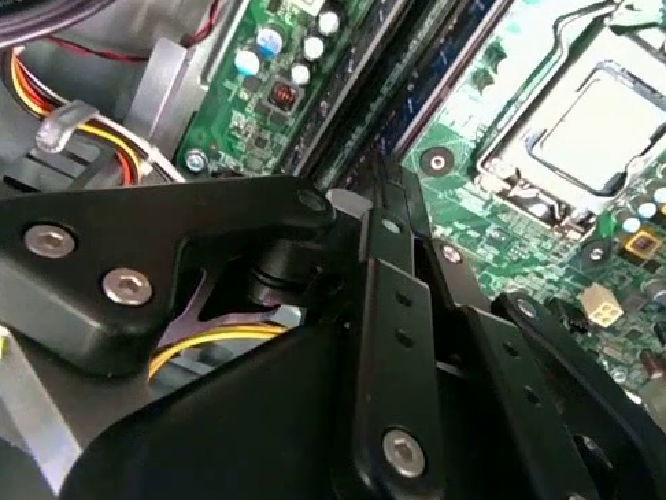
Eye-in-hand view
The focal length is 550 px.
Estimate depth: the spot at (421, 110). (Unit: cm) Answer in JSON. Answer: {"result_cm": 17.3}
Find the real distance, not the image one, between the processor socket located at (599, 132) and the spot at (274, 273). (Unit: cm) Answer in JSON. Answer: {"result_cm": 12.6}
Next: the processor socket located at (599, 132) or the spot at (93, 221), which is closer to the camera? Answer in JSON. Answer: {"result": "spot at (93, 221)"}
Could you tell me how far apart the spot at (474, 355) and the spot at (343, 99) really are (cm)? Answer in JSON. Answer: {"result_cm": 9.2}
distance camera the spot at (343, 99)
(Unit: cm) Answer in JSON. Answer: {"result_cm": 15.8}
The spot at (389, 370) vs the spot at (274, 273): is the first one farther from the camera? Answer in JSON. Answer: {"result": false}
